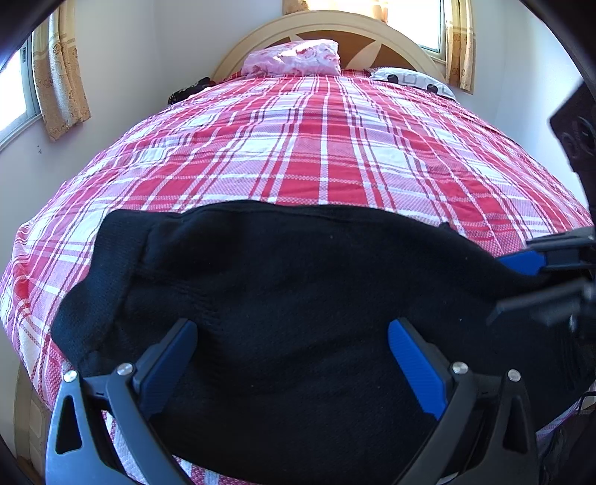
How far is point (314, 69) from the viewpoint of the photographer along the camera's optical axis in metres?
0.879

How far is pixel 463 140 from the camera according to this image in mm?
320

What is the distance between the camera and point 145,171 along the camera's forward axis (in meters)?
0.232

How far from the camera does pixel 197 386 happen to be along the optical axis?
0.084 metres

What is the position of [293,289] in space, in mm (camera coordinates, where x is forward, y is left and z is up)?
(111, -1, -18)

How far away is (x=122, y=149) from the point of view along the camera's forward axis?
31.3cm

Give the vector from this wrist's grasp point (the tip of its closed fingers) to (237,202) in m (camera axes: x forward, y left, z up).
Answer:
(0.008, 0.034, 0.068)

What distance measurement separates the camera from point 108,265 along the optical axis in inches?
4.30

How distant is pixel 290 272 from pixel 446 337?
9.2 centimetres

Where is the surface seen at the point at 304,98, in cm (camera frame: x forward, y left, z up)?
(41.3, -2.9, 33.9)

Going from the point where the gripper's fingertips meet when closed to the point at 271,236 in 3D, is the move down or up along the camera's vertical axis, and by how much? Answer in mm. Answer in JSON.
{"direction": "up", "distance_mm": 44}

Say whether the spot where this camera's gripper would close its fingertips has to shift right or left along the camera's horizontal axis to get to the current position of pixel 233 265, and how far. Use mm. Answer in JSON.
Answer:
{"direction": "left", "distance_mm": 31}

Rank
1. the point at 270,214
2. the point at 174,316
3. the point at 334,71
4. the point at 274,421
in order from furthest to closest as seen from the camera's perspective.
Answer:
the point at 334,71 → the point at 270,214 → the point at 174,316 → the point at 274,421

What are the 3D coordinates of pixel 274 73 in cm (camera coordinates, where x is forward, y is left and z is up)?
(91.4, 9.0, 94.5)

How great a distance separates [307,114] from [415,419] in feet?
1.332

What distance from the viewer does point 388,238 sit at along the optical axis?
0.121 m

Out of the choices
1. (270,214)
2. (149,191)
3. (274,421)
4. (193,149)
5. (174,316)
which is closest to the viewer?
(274,421)

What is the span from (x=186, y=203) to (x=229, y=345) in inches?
5.29

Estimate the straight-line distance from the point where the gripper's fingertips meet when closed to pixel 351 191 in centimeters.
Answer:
11.7

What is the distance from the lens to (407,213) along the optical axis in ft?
0.548

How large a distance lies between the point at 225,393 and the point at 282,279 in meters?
0.062

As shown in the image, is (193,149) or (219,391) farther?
(193,149)

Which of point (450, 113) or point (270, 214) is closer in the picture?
point (270, 214)

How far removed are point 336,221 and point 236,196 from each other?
96mm

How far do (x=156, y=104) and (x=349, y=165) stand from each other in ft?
6.138

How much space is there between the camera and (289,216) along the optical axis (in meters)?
0.129

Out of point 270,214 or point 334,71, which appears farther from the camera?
point 334,71
